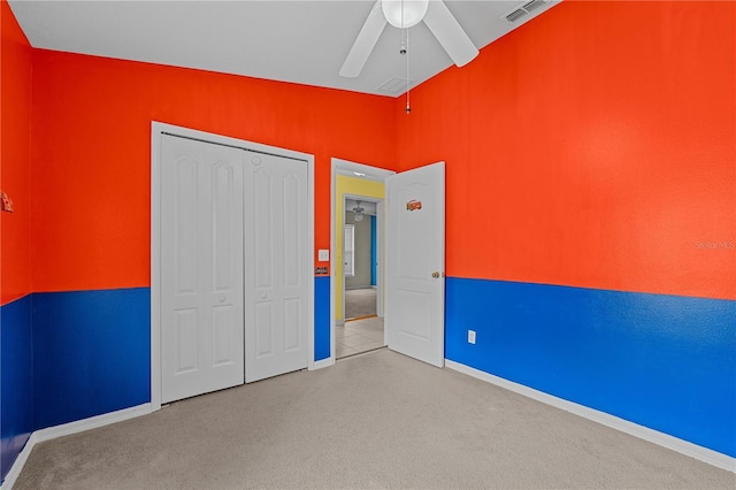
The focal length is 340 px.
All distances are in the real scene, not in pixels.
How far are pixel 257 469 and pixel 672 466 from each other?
2.35 m

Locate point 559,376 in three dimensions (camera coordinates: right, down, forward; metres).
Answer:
(1.49, 1.02, 2.68)

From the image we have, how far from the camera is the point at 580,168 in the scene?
258 cm

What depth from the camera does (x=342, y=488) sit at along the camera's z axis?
177 centimetres

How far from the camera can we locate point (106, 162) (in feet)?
8.01

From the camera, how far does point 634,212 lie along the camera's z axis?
2309 mm

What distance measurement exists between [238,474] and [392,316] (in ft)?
8.10

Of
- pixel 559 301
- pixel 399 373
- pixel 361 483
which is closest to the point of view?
pixel 361 483

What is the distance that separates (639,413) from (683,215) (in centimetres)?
131

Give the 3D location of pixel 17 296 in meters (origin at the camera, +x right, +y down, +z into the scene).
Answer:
(-2.01, 0.29, 1.98)

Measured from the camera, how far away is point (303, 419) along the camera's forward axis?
8.13 feet

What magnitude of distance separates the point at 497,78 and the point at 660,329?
2347 mm

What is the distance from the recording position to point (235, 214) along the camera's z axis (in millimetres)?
3020

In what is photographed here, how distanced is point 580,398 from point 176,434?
9.38 ft

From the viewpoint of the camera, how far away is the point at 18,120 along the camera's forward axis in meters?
2.03

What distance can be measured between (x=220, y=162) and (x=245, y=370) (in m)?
1.85

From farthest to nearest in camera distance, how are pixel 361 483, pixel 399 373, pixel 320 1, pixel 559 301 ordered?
1. pixel 399 373
2. pixel 559 301
3. pixel 320 1
4. pixel 361 483

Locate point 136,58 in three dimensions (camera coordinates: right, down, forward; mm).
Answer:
(-1704, -1374, 2533)

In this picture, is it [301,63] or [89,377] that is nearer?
[89,377]

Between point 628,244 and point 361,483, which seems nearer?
point 361,483

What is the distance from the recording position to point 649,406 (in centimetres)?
224

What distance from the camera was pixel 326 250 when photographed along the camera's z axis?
11.8ft
